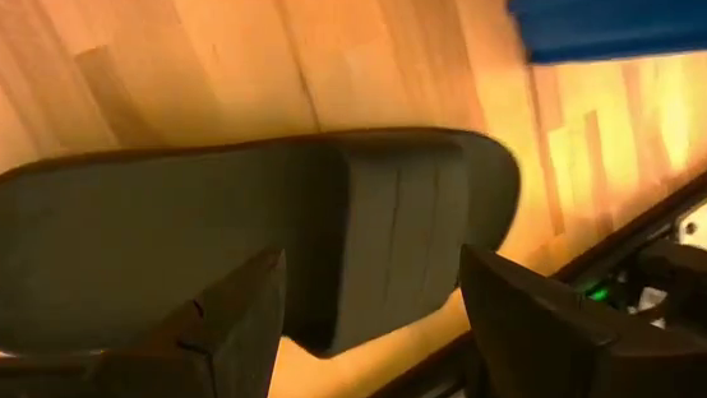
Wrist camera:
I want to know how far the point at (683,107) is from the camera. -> The depth is 0.291 m.
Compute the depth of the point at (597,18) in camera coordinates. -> Close to 0.195 m.
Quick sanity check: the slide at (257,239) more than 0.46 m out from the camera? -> no
